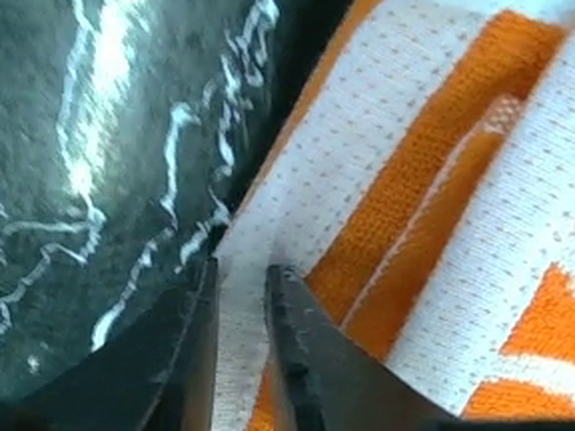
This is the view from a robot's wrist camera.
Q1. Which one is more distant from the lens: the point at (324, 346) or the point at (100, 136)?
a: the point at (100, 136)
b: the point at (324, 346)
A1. a: the point at (100, 136)

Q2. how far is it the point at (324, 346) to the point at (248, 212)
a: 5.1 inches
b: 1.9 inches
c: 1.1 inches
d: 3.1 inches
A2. b: 1.9 inches

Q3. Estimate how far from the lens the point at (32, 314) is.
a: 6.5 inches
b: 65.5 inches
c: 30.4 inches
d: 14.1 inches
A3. a: 6.5 inches

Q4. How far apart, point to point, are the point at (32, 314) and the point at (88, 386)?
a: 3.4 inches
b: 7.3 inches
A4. a: 3.4 inches

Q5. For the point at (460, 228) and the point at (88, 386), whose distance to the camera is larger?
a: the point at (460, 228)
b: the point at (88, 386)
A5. a: the point at (460, 228)

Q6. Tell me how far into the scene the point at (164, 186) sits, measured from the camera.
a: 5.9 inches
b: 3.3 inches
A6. a: 5.9 inches

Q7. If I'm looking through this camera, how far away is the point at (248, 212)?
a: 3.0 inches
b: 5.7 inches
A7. b: 5.7 inches

